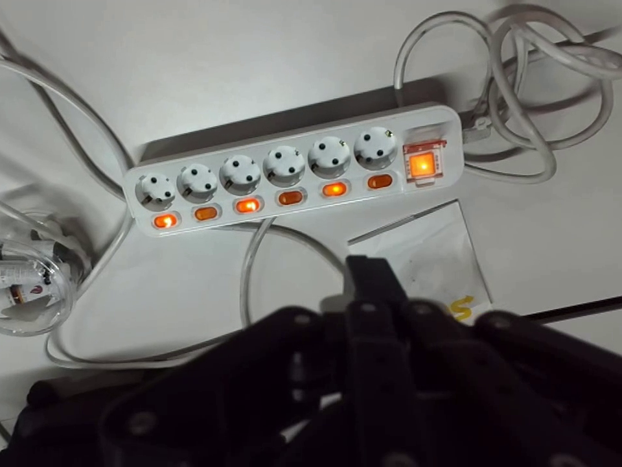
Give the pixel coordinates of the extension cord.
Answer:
(295,170)

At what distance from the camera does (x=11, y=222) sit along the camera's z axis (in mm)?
488

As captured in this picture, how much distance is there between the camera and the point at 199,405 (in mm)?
89

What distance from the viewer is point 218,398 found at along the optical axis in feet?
0.299

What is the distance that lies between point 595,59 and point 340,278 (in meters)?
0.316

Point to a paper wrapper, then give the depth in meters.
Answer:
[418, 253], 0.539 meters

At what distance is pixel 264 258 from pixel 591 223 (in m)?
0.358

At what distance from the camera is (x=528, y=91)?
45.7 centimetres

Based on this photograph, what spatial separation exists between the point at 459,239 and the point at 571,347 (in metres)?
0.431

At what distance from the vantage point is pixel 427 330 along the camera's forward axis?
0.392 ft

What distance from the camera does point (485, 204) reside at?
20.29 inches

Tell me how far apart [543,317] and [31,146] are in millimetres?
605

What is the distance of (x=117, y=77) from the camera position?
0.428 meters

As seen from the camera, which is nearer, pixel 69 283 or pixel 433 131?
pixel 433 131

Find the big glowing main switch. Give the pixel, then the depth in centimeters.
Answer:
(421, 165), 43.4 centimeters

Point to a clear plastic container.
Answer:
[12, 286]

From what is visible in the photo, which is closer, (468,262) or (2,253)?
(2,253)

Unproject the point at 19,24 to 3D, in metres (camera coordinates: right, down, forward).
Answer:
(-0.254, -0.182, 0.402)

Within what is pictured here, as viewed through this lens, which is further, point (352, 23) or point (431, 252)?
point (431, 252)

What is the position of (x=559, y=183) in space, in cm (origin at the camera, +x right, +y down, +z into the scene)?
(25.6, -5.2, 50.7)

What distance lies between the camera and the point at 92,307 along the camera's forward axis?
553 mm
